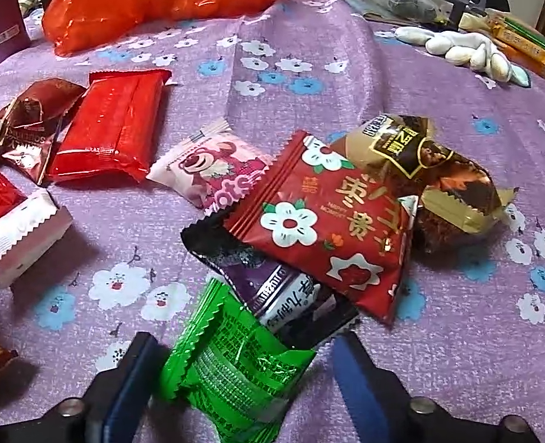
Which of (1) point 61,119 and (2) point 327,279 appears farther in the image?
(1) point 61,119

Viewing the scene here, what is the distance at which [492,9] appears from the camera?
0.321 meters

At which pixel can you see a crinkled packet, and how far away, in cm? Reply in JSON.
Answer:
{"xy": [235, 369], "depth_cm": 10.4}

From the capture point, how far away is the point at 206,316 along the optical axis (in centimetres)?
11.1

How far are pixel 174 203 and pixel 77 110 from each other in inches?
4.16

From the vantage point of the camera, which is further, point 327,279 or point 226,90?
point 226,90

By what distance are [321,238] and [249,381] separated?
0.054 m

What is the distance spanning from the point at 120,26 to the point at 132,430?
35.4 cm

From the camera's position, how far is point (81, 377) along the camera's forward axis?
108 mm

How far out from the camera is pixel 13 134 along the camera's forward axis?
0.544 ft

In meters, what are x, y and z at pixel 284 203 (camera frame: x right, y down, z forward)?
(0.004, -0.007, 0.124)

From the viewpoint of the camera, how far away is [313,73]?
250 millimetres

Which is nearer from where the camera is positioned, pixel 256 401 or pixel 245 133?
pixel 256 401

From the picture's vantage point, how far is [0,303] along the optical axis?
121mm

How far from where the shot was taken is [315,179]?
0.419 feet

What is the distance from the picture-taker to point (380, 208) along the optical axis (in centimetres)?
12.3

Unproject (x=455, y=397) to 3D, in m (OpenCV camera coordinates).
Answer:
(0.075, 0.068, 0.112)

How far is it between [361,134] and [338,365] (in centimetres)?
10.2
